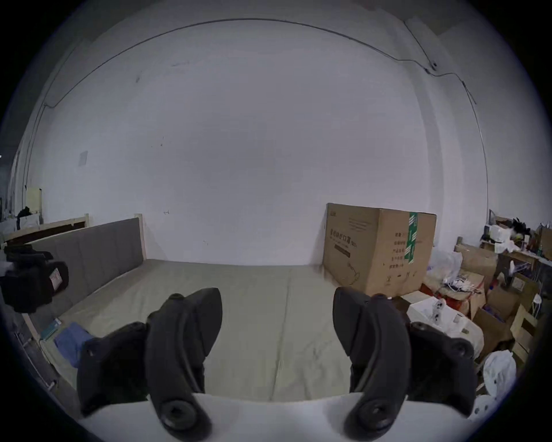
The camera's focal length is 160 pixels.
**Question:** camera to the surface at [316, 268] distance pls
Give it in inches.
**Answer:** The surface at [316, 268] appears at a camera distance of 46.7in.

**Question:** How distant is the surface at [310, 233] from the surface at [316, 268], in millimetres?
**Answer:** The 3D distance between the surface at [316, 268] and the surface at [310, 233] comes to 274mm.

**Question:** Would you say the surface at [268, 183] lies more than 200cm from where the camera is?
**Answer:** no

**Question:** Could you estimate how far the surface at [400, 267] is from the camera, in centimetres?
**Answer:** The surface at [400, 267] has a depth from the camera of 68.2cm.

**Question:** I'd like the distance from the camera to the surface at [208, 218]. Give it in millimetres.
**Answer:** From the viewpoint of this photo, the surface at [208, 218] is 1138mm away.

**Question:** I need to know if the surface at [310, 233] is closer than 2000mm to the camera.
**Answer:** yes

